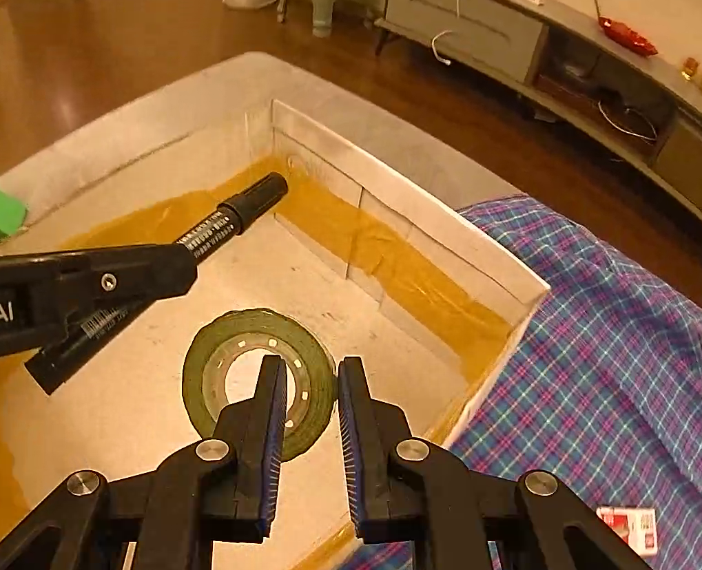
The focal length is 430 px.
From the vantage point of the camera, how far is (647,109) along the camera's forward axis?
115.2cm

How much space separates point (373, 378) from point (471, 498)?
8.95 inches

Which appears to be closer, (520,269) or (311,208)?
(520,269)

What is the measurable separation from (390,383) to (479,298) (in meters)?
0.09

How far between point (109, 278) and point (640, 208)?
153.6cm

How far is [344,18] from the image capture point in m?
1.79

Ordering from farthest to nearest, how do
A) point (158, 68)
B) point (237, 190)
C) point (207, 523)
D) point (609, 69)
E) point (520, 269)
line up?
point (158, 68), point (609, 69), point (237, 190), point (520, 269), point (207, 523)

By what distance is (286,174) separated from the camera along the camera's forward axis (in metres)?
0.31

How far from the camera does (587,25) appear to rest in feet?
3.41

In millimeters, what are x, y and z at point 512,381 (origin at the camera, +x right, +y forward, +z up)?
(125, 305, -75)

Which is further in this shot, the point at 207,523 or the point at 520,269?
the point at 520,269

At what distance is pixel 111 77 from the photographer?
134.6 cm

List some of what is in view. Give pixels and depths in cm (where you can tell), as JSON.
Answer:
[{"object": "marker", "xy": [240, 208], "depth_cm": 17.1}, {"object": "green tape roll", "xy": [211, 370], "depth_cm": 12.2}, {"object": "plaid cloth", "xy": [654, 343], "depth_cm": 33.7}, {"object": "red card pack", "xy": [630, 525]}, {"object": "box", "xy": [379, 191], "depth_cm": 25.0}]

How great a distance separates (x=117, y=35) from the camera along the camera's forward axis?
1.59m

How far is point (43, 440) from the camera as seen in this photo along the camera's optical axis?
0.22 meters

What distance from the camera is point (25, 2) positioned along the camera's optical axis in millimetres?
2102

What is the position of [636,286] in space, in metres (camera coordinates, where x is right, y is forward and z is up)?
(0.267, 0.329, -0.005)

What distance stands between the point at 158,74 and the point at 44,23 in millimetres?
1461
